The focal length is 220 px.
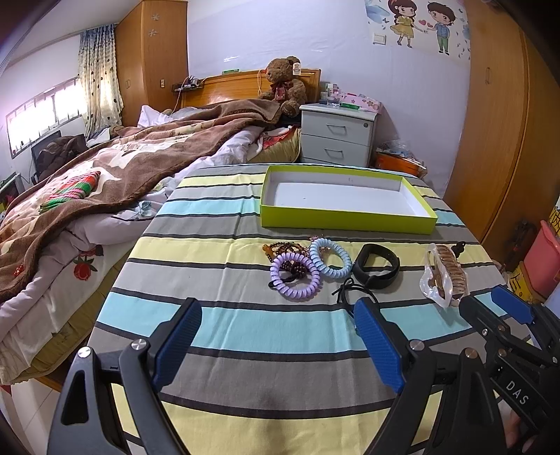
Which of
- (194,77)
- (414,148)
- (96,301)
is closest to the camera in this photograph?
(96,301)

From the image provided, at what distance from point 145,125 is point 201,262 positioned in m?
1.98

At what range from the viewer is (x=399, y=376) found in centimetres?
5.8

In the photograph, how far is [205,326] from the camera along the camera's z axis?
185 mm

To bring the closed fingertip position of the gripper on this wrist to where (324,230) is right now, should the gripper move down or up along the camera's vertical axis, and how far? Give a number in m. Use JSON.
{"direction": "up", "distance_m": 0.050}

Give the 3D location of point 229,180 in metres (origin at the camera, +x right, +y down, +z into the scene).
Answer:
(-0.096, -0.123, 0.418)

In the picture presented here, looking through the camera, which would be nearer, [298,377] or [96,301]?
[298,377]

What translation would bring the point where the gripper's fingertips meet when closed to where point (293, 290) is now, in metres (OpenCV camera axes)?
(0.017, 0.014, 0.079)

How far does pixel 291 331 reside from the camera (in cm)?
18.4

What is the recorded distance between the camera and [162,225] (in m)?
0.30

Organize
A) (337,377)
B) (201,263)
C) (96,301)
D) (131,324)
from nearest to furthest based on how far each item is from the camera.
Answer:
(337,377) < (131,324) < (201,263) < (96,301)

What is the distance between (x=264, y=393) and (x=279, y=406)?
1.6 centimetres

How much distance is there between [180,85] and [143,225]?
199.0 centimetres

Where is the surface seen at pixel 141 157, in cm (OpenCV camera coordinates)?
(-52.6, -32.5, 67.5)

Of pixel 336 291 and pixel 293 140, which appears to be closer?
pixel 336 291

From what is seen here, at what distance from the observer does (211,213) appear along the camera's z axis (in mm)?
325

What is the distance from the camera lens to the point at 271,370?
6.10 inches

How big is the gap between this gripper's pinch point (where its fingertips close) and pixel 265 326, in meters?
0.07

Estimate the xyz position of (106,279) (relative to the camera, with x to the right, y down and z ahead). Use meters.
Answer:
(-0.455, 0.103, 0.438)

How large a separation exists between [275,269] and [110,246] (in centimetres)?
47.6

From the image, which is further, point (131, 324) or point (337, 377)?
point (131, 324)

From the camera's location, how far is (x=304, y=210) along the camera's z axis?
0.27 meters

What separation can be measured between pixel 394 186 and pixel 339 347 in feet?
1.18

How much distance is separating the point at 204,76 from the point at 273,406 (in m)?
2.40

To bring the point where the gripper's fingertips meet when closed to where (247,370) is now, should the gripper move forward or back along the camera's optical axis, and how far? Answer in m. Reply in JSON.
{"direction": "forward", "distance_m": 0.024}

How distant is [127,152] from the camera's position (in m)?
0.79

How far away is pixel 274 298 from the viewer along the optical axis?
0.21m
